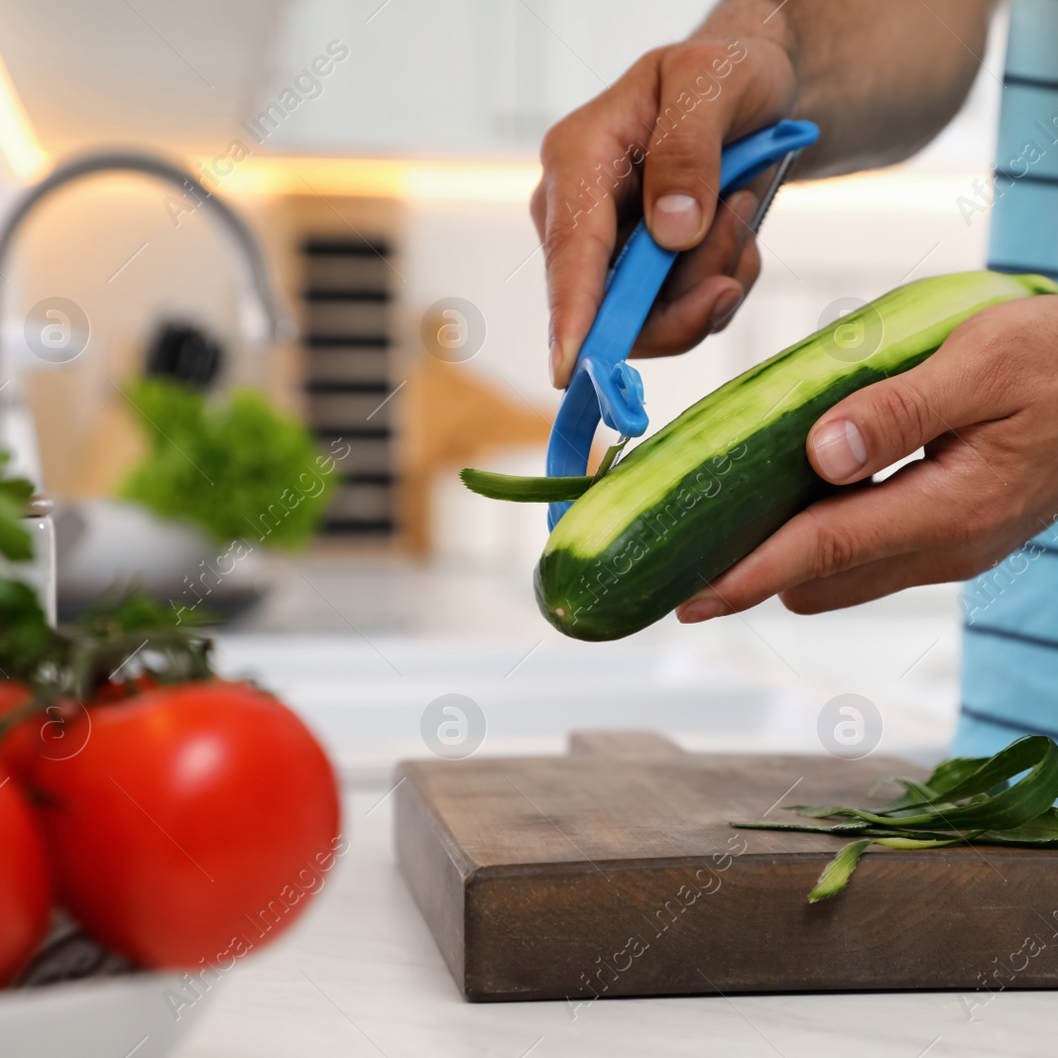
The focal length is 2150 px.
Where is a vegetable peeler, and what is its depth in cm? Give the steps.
Location: (634, 304)
Endpoints: (548, 527), (783, 121)
Size in pixels = sqrt((783 - 548)**2 + (527 - 121)**2) = 469 px
Actual size ~ 15.5 cm
Distance = focal length * actual size / size in pixels = 2150 * 15.5 / 469 = 71.1 cm
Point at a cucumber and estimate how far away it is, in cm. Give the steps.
Location: (736, 462)
Endpoints: (545, 614), (1040, 277)
Size in pixels = sqrt((1040 - 545)**2 + (614 - 277)**2) = 599 px
Actual size ~ 18.4 cm
Distance = focal length * actual size / size in pixels = 2150 * 18.4 / 599 = 66.0 cm
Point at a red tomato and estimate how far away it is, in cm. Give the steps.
Location: (191, 824)
Endpoints: (55, 868), (331, 776)
Size in pixels = sqrt((331 - 55)**2 + (868 - 776)**2) = 291 px
Actual size ~ 6.2 cm
Distance = focal length * actual size / size in pixels = 2150 * 6.2 / 291 = 45.8 cm
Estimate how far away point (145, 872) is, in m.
0.452
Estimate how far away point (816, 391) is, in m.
0.673
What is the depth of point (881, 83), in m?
0.881
